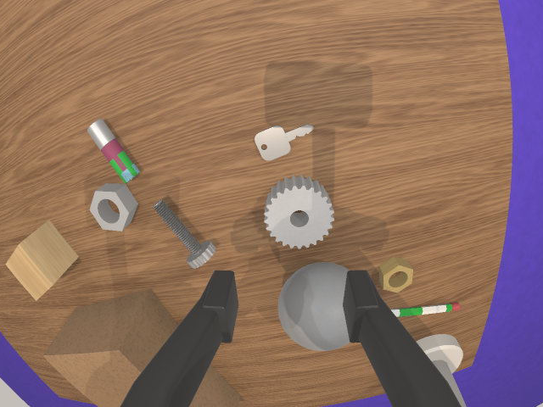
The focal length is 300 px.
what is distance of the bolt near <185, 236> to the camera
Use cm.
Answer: That's 21.0 centimetres.
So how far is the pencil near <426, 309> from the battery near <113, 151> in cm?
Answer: Roughly 29.8 centimetres in a straight line.
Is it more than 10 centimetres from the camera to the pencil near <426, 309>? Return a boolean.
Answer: True
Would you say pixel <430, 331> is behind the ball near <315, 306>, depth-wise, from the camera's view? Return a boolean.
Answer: True
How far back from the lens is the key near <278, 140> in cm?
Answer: About 19.2 centimetres from the camera.
